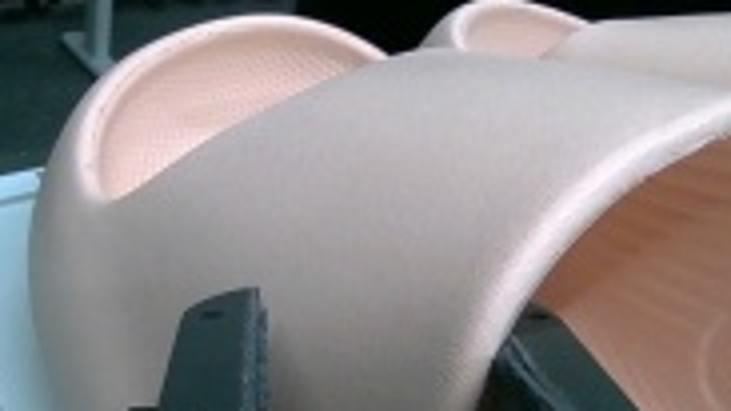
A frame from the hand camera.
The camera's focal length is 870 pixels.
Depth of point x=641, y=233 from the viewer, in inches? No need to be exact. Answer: roughly 7 inches
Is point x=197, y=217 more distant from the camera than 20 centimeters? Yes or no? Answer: no
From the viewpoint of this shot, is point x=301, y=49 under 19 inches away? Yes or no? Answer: yes
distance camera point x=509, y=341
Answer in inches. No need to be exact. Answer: roughly 4 inches
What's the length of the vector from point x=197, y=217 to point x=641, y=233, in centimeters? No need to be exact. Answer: roughly 9 centimeters
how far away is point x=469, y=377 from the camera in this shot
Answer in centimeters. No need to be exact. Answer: roughly 9 centimeters
